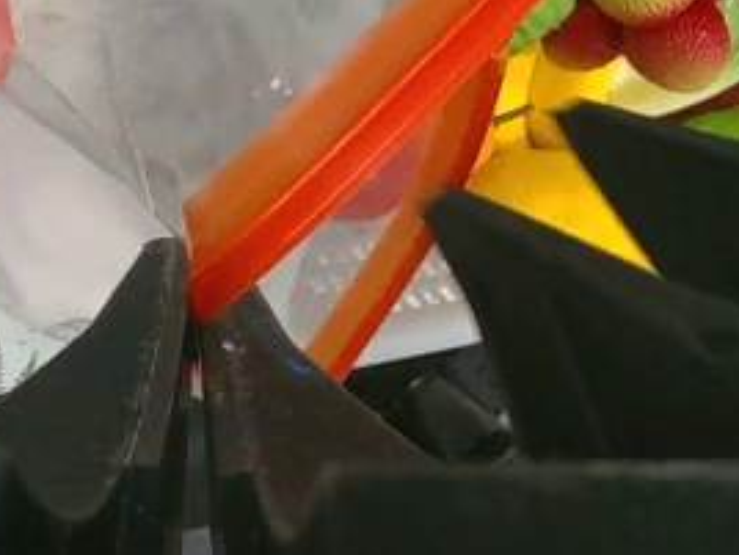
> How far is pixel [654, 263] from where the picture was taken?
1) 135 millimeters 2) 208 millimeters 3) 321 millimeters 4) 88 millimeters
3
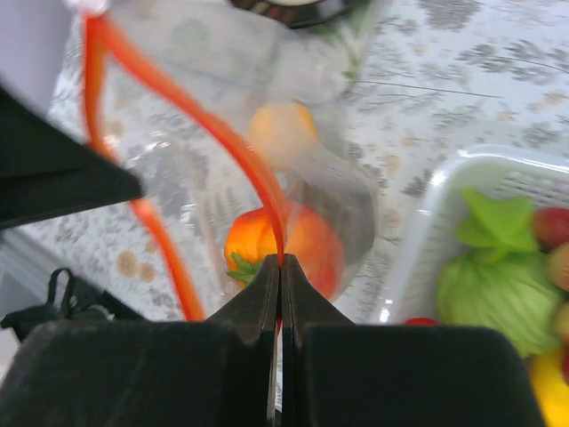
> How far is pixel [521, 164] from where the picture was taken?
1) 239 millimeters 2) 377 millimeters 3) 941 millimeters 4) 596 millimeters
1
